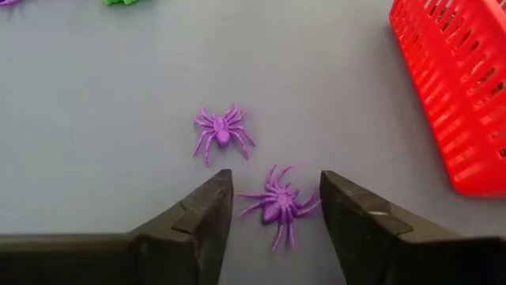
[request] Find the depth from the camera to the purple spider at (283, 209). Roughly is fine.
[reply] That's 4 inches.
